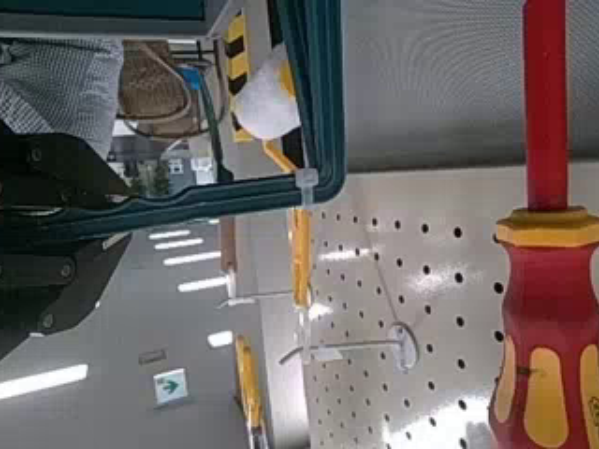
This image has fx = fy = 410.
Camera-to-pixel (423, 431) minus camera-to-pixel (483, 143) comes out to five centimetres.
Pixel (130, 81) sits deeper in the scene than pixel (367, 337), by one hundred thirteen centimetres.
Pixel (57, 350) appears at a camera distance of three hundred twenty-nine centimetres.
